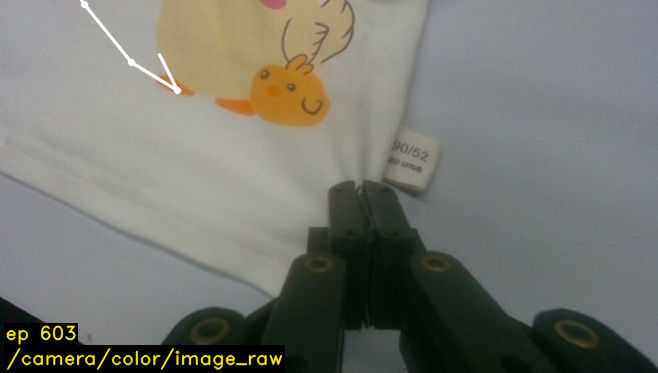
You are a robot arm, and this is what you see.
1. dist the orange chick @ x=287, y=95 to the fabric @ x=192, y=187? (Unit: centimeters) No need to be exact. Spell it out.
five centimetres
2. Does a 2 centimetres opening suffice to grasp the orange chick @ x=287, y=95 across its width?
no
